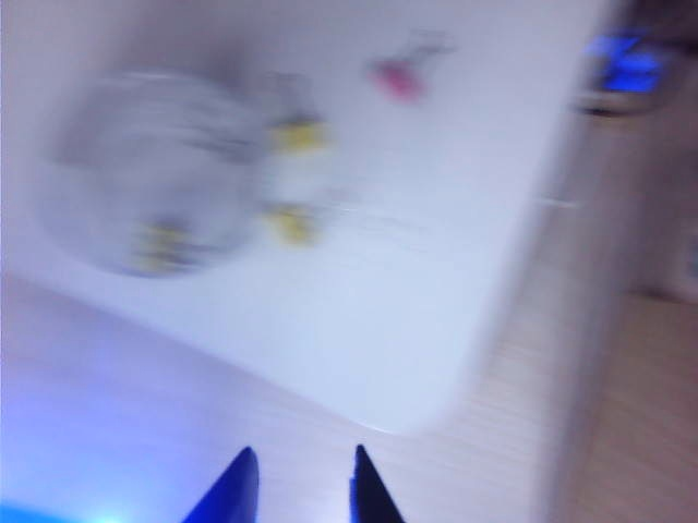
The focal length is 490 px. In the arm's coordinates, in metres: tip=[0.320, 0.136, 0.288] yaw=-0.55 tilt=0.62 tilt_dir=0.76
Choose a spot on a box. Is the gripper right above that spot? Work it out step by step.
Box: at (154, 175)
Spot straight below the gripper: (283, 336)
Gap right in the picture ≈ -0.076 m
Gap up in the picture ≈ 0.094 m
Picture right, in the arm's axes = (cos(yaw), sin(yaw)) = (cos(-0.55), sin(-0.55)) = (0.853, -0.523)
Picture up, in the arm's axes = (-sin(yaw), cos(yaw)) = (0.523, 0.853)
Move = gap right × picture right + gap up × picture up = -0.076 × (0.853, -0.523) + 0.094 × (0.523, 0.853) = (-0.016, 0.120) m
Goal = tip + move = (0.320, 0.136) + (-0.016, 0.120) = (0.304, 0.256) m
Distance to move = √((-0.016)² + 0.120²) = 0.121 m
Lined up (within 0.02 m)? 0.121 ≥ 0.02, so no
